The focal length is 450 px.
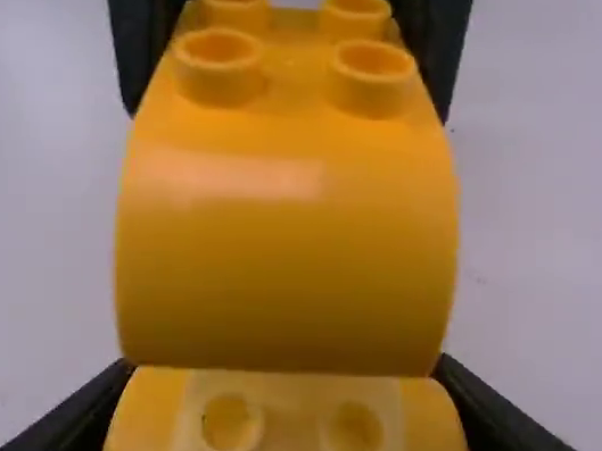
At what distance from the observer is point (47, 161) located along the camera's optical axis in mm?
146

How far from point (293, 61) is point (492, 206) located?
11.3 cm

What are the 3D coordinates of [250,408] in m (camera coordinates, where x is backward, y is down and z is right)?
(-0.056, 0.023, -0.006)

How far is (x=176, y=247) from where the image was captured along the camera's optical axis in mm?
45

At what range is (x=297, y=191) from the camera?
0.146 feet

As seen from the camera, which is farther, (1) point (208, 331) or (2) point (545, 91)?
(2) point (545, 91)

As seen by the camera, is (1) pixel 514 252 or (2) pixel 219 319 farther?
(1) pixel 514 252

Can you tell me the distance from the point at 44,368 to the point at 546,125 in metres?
0.189

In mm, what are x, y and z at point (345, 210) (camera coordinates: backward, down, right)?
(-45, -1, 4)

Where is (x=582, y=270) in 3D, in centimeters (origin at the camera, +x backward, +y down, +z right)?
(-13.4, 1.3, 8.3)

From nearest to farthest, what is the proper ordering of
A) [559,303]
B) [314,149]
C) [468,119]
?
1. [314,149]
2. [559,303]
3. [468,119]

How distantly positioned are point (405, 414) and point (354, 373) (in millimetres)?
13

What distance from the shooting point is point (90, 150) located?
0.151 meters

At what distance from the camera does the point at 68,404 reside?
70mm

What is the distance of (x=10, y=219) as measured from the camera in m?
0.131

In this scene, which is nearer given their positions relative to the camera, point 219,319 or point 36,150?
point 219,319

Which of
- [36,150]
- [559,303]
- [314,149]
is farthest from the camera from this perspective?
[36,150]

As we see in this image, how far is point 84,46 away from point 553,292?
205 millimetres

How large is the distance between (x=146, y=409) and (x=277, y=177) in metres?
0.038

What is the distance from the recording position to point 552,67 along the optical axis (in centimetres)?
20.6

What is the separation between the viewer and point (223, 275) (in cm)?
4.5

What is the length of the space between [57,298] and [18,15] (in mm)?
166

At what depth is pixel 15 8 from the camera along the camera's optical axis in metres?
0.209
